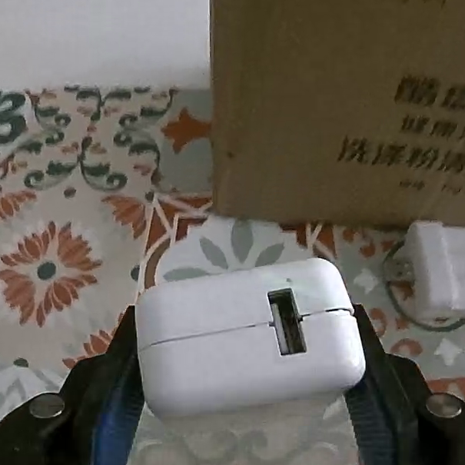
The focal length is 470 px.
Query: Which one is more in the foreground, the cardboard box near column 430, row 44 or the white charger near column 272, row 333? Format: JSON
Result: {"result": "white charger"}
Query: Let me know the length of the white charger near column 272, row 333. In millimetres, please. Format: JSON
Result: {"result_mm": 42}
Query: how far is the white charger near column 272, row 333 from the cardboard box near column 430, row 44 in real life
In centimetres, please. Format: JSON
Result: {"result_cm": 11.4}
